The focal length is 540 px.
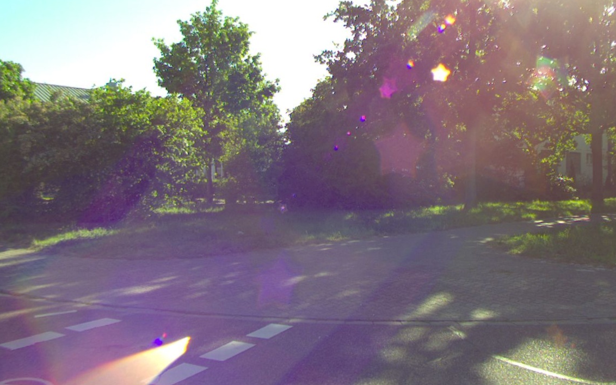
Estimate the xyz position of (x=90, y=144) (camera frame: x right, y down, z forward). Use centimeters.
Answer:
(-634, -134, 1564)

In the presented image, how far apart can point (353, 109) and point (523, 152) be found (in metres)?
18.3

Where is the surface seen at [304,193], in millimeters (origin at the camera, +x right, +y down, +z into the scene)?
(-127, 22, 20854)

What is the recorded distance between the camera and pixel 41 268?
28.9 ft

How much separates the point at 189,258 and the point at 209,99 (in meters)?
16.3

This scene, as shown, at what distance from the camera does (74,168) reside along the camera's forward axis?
15637 millimetres

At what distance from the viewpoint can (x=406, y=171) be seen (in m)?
23.5

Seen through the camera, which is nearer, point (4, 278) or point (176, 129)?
point (4, 278)

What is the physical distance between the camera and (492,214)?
18.1m

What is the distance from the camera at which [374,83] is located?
19563mm

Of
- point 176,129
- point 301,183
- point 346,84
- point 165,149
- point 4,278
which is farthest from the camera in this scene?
point 301,183

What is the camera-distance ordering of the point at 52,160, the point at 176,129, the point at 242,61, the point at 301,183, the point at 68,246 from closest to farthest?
the point at 68,246 < the point at 52,160 < the point at 176,129 < the point at 301,183 < the point at 242,61

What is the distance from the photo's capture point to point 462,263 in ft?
30.0

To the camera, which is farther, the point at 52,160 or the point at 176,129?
the point at 176,129

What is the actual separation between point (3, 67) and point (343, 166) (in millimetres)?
13175

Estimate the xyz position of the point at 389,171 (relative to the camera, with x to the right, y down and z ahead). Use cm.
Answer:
(355, -88, 2348)

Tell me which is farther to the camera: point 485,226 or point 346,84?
point 346,84

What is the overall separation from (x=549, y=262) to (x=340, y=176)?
1161cm

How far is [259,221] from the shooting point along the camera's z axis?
14.9 m

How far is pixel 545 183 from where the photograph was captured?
3125 centimetres

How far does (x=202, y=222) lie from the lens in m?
14.0

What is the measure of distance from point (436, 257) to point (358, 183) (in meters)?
11.4

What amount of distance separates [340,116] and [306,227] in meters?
8.13
